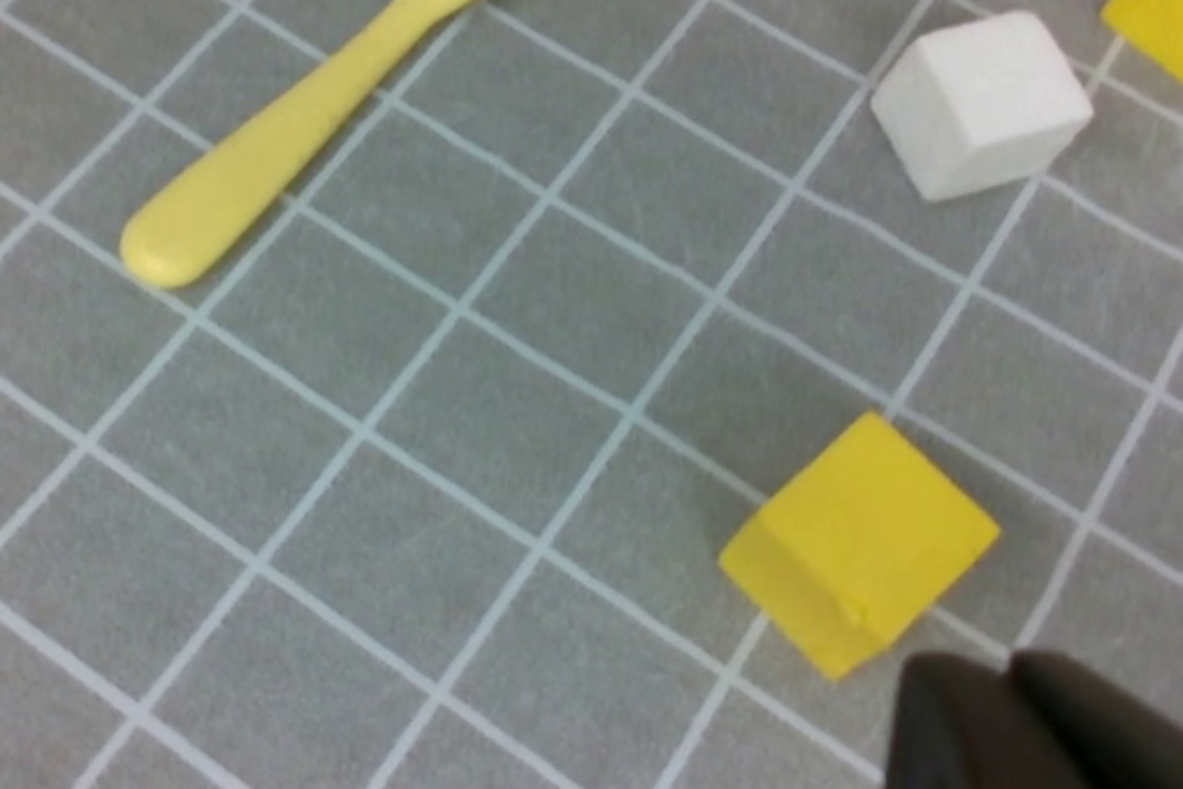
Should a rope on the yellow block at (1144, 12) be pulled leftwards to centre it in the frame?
yes

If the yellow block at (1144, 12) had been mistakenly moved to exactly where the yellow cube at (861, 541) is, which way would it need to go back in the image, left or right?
right

